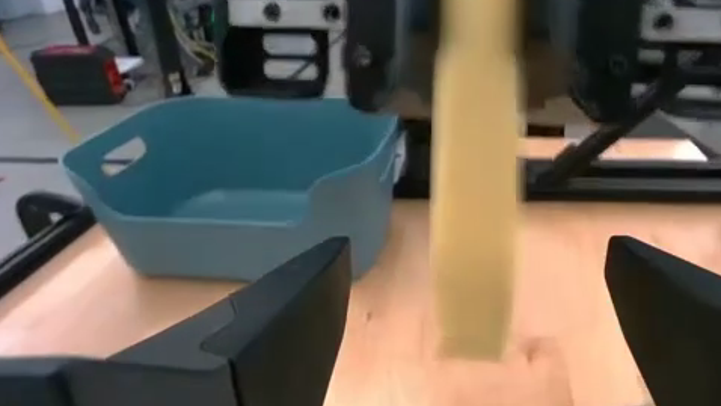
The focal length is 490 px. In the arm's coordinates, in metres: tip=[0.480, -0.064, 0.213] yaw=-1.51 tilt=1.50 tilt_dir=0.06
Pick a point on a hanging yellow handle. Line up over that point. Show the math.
Hanging yellow handle: pixel (474, 207)
Spot straight below the gripper: (480, 266)
Error right in the image ≈ -0.002 m
Error up in the image ≈ -0.003 m
Image right, in the arm's axes = (cos(yaw), sin(yaw)) = (cos(-1.51), sin(-1.51)) = (0.061, -0.998)
Image up, in the arm's axes = (-sin(yaw), cos(yaw)) = (0.998, 0.061)
Move = error right * image right + error up * image up = -0.002 * (0.061, -0.998) + (-0.003) * (0.998, 0.061) = (-0.003, 0.002) m
New position = tip + move = (0.480, -0.064) + (-0.003, 0.002) = (0.477, -0.062) m
Distance to move = sqrt((-0.003)^2 + 0.002^2) = 0.004 m
Already lined up (within 0.02 m)? 0.004 < 0.02, so yes
